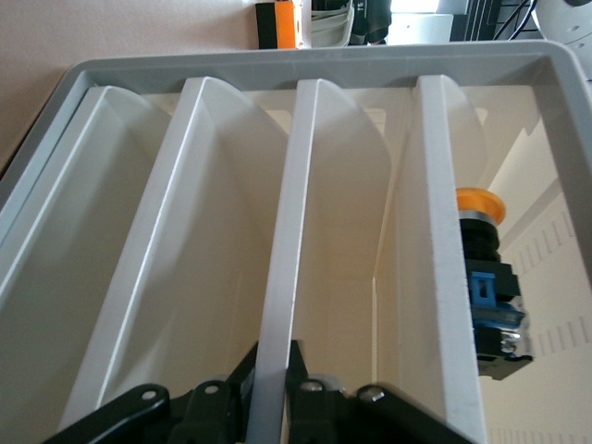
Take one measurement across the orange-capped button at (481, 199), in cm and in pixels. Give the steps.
Actual span ≈ 1.2 cm
Edges: (477, 212), (486, 189)
Span in the image = √((486 − 477)² + (212 − 189)²) = 25 px
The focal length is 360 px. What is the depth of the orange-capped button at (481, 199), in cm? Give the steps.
Distance from the camera = focal length × actual span / span in the image = 360 × 1.2 / 25 = 17.3 cm
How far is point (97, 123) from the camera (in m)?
0.209
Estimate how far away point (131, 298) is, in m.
0.143
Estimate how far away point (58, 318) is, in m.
0.181
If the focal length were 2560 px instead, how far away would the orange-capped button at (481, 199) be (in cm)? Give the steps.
Distance from the camera = focal length × actual span / span in the image = 2560 × 1.2 / 25 = 122.9 cm
